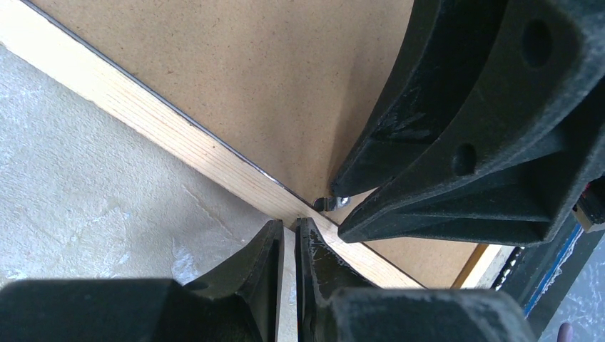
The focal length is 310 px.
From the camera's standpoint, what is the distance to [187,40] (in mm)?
119

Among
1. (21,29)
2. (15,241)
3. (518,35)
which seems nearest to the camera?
(518,35)

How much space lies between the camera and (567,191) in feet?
0.254

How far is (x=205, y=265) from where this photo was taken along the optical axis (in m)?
0.155

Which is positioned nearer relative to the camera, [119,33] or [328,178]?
[119,33]

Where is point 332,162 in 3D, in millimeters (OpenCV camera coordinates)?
(13, -6, 158)

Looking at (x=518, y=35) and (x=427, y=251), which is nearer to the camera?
(x=518, y=35)

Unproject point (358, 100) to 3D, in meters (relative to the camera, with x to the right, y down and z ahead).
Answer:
(0.026, -0.037, 0.156)

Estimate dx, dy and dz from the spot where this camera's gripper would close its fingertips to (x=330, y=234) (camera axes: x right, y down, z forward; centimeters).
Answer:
(2.0, 0.7, 1.6)

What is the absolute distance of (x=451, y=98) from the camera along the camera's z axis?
109 mm

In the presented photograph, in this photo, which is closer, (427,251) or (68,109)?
(68,109)

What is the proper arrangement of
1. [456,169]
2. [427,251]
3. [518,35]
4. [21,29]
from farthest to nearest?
[427,251], [21,29], [456,169], [518,35]

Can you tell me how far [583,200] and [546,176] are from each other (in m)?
0.029

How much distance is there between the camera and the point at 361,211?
12.3 centimetres

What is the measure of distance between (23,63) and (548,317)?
1.480 ft

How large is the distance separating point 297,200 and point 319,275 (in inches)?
2.76

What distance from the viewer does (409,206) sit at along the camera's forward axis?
0.111 meters

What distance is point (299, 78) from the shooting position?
0.462ft

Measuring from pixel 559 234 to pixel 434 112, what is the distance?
0.277 m

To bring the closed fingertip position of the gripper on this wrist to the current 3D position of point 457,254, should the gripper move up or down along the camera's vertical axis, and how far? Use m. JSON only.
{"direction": "down", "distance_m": 0.033}

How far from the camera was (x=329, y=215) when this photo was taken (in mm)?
164

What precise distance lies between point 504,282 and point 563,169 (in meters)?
0.253

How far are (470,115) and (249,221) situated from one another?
0.117 meters

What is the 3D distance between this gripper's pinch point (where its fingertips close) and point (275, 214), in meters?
0.010

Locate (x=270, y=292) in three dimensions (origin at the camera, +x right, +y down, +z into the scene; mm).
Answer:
(-12, 38, 97)

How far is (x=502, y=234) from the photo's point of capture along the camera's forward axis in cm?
11.6

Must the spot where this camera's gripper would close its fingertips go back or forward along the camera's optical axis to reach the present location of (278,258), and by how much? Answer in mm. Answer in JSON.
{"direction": "back", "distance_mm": 28}
